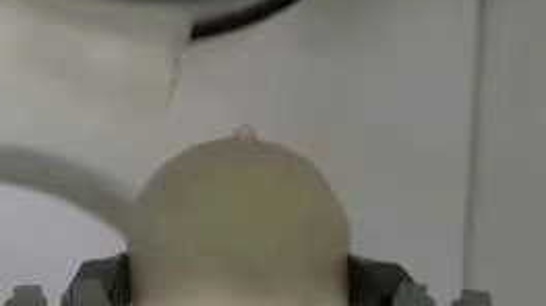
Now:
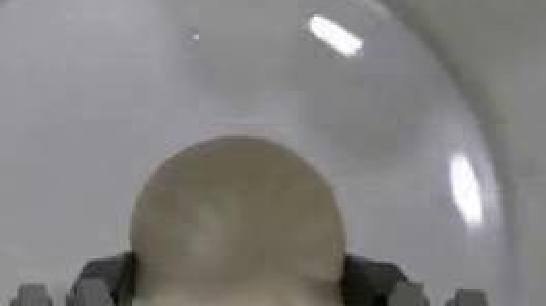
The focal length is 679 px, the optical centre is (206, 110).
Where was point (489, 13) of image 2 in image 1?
[138, 159]
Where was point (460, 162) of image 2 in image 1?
hidden
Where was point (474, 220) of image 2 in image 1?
out of view
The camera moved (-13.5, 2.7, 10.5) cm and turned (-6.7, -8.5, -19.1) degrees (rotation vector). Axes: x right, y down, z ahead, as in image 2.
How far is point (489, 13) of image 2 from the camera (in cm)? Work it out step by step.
Match in image 1: (138, 159)
Lens distortion: small
With the camera's turn undone = (138, 159) rotated by (6.7, 8.5, 19.1) degrees = (238, 73)
Shift in x = 238 - 489 = -251 px
Pixels from centre = 238 - 206 = 32 px
Depth = (focal length * move right - pixels from centre * move ahead) / shift = (679 * (-13.5) - 32 * 10.5) / (-251) = (-9166.5 - 336) / (-251) = -9502.5 / (-251) = 37.9 cm
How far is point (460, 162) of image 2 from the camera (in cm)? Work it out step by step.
Match in image 1: hidden, so can't triangulate
Estimated depth ~ 36.8 cm
